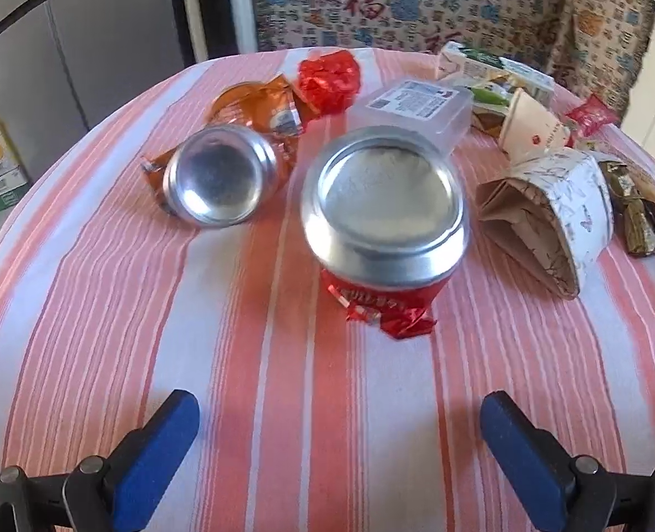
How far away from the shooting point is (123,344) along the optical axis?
0.404 feet

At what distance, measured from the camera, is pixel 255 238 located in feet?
0.522

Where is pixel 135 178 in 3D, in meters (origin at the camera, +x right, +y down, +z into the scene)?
(-0.129, -0.061, 0.197)

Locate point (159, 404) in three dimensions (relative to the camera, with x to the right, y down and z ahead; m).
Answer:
(-0.064, 0.051, 0.108)

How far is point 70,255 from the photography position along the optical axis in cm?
15.5

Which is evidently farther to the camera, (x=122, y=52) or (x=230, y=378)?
(x=122, y=52)

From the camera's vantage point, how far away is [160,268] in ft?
0.489

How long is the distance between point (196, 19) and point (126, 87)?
0.995 ft

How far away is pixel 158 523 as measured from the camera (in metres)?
0.080

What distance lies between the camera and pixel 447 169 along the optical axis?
10.8 centimetres

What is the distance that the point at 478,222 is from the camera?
16.4 cm

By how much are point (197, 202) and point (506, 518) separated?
185 millimetres

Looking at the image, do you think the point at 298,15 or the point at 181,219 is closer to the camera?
the point at 181,219

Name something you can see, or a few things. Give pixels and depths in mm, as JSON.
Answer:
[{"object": "striped worktop", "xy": [244, 406], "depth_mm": 109}, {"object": "butterfly-print paper bag", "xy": [552, 209], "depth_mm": 121}, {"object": "crushed red can", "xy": [384, 218], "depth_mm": 102}]

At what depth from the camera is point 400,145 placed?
110mm

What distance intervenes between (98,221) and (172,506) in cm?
16.4

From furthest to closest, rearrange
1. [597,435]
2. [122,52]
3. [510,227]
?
[122,52] → [510,227] → [597,435]

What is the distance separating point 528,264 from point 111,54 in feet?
3.686
